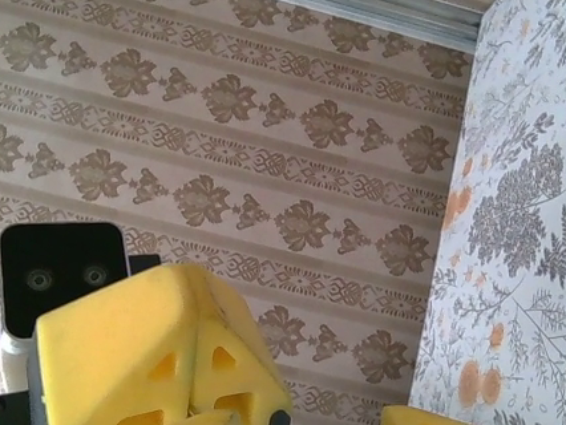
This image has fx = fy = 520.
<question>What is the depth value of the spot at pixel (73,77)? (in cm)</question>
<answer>Somewhere near 69.6 centimetres.</answer>
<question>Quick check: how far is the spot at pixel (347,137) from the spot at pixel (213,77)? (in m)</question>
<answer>It's about 0.197 metres.</answer>
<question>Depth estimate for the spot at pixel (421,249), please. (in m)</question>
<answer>Looks like 0.682 metres.</answer>
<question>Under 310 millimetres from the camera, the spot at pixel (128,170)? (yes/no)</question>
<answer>No</answer>
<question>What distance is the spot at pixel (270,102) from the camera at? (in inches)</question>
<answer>About 27.8 inches from the camera.</answer>
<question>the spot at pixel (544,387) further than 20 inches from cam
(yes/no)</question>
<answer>No</answer>
